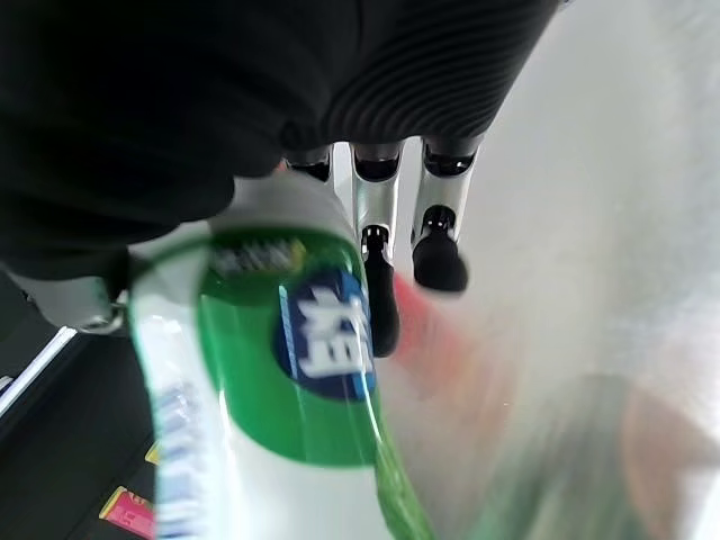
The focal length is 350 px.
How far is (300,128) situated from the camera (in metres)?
0.07

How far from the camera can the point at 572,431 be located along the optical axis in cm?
16.8

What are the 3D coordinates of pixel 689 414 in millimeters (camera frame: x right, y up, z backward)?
(142, -52, -145)

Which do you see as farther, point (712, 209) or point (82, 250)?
point (712, 209)

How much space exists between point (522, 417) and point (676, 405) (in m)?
0.06

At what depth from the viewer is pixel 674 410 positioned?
149mm

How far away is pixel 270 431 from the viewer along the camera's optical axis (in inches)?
3.13

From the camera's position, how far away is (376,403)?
9.0 centimetres

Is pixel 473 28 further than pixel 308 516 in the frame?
No

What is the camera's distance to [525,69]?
492 millimetres

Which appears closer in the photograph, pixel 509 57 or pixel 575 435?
pixel 509 57

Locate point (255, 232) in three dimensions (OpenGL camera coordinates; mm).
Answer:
(-21, 14, -87)

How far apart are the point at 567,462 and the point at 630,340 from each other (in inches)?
2.55

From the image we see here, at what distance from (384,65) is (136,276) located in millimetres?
70

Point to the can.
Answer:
(282, 372)

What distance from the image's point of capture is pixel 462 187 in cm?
11.2

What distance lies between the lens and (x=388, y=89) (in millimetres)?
67

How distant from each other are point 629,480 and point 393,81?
18.4cm
